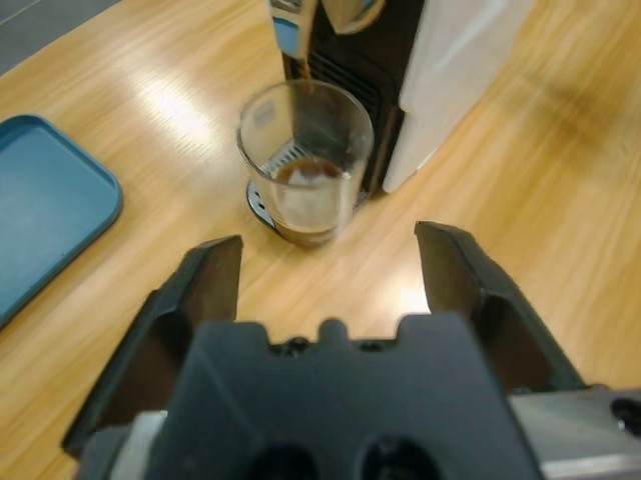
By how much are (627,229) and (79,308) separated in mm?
473

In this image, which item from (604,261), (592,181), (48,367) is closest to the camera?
(48,367)

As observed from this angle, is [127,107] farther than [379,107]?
Yes

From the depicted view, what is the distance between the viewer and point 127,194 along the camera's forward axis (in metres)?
0.262

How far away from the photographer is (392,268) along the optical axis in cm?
24.7

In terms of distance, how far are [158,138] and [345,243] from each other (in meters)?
0.207

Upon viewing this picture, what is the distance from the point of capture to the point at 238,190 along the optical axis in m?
0.267

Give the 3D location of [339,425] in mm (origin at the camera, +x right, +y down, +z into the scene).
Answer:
(2, 24, 43)

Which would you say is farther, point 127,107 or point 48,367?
point 127,107

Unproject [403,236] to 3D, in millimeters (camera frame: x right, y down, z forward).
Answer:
(66, -20, 258)

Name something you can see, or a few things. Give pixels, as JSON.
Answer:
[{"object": "glass", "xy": [306, 160]}]

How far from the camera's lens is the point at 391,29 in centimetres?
13.2

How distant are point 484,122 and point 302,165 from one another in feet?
0.694

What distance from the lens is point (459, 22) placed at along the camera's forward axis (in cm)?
14.0

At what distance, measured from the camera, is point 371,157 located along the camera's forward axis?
21.2 centimetres

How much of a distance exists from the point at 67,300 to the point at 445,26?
30.5 centimetres

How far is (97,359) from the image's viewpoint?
0.705 ft

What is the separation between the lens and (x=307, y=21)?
0.129 meters
